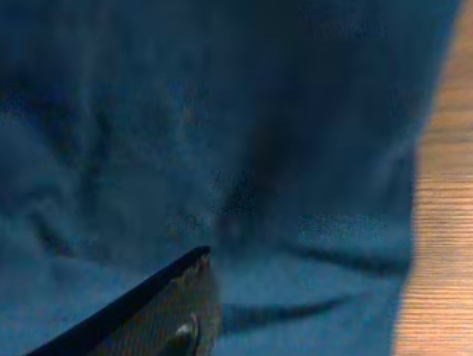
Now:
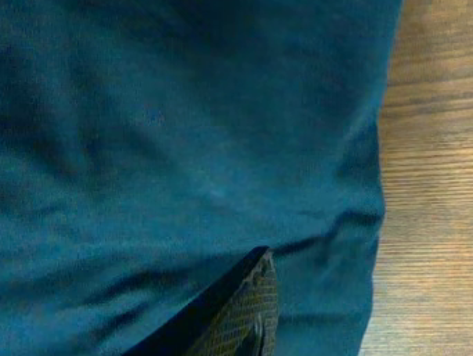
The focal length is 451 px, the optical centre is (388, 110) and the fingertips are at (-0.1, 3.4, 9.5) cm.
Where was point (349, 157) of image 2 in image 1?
[384, 183]
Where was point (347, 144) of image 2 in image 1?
[386, 166]
